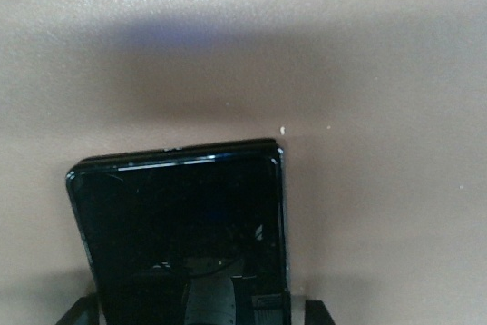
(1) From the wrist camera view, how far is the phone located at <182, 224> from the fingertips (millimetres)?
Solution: About 62 millimetres
